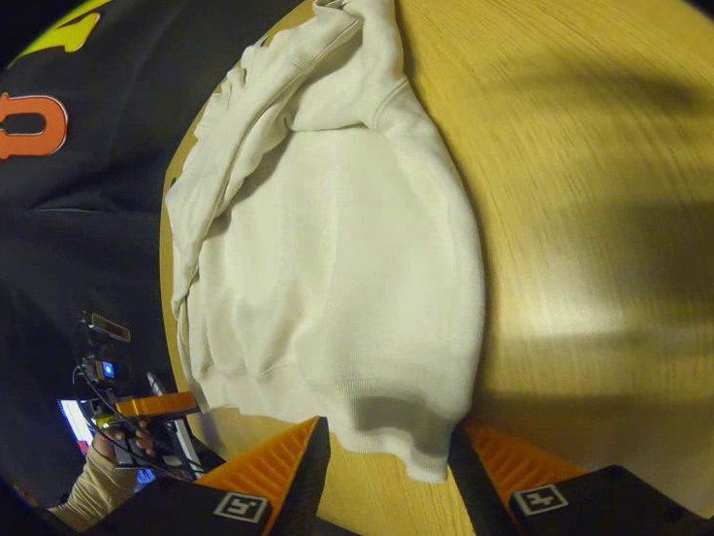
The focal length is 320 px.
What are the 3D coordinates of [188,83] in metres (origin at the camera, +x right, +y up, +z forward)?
(-0.351, 0.429, 0.453)

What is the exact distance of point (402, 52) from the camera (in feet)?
0.47

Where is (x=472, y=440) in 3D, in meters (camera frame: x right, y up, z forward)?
(0.044, -0.076, 0.098)

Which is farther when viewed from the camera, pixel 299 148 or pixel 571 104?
pixel 299 148

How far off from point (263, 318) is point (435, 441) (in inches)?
6.21

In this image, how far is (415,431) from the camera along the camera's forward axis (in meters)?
0.13

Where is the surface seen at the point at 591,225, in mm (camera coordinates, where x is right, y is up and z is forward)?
(84, 19, 89)

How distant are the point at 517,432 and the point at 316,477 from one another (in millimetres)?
86

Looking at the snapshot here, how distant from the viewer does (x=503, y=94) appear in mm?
113

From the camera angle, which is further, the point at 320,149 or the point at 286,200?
the point at 286,200

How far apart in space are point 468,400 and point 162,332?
1308 mm

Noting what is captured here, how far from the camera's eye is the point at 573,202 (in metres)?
0.09

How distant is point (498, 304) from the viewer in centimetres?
11.6

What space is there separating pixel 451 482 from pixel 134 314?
124.5 centimetres

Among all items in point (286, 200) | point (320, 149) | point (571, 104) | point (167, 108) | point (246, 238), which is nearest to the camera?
point (571, 104)

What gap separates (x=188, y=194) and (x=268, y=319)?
25.6cm

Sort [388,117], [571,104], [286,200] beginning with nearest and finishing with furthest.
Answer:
[571,104], [388,117], [286,200]

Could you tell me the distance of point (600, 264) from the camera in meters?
0.09

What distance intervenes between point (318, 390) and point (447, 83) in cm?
21.4

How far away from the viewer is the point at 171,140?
2.050ft

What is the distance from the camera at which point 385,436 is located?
0.14m

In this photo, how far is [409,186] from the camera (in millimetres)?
142

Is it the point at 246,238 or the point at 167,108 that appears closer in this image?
the point at 246,238
